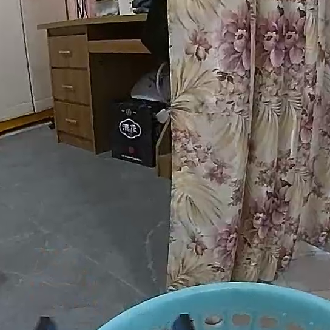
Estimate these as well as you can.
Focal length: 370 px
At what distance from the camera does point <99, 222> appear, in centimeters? 136.1 centimeters.
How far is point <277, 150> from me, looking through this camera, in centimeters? 77.2 centimeters.
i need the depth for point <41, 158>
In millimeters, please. 1995 millimeters.
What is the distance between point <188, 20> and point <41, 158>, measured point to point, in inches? 62.1 inches.
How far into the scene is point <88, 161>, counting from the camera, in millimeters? 1943 millimeters.
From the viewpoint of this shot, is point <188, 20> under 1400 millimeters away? Yep.
